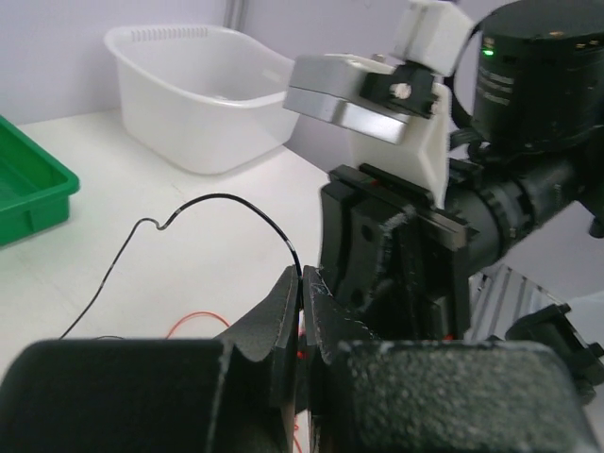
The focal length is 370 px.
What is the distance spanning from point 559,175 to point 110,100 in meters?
0.74

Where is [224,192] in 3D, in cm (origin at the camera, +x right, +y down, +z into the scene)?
(-11.0, -7.2, 61.5)

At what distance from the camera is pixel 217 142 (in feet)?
1.90

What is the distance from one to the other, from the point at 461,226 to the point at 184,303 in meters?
0.36

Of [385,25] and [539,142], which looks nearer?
[539,142]

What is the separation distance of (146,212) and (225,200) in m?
0.12

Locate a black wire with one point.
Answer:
(227,196)

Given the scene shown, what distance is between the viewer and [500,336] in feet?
1.77

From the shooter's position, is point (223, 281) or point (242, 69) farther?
point (242, 69)

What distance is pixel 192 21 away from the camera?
2.413ft

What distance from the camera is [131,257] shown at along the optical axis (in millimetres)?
464

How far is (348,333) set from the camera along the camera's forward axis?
80 millimetres

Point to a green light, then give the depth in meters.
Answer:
[488,52], 0.160 meters

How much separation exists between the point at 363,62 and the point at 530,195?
10.5 cm

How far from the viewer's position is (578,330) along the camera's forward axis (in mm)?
345

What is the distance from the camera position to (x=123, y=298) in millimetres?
418

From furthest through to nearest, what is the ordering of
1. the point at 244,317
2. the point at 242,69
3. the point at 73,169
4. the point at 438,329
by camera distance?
the point at 242,69
the point at 73,169
the point at 438,329
the point at 244,317

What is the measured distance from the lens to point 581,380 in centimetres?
32.5

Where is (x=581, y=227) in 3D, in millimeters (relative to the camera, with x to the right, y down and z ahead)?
(481, -14, 587)
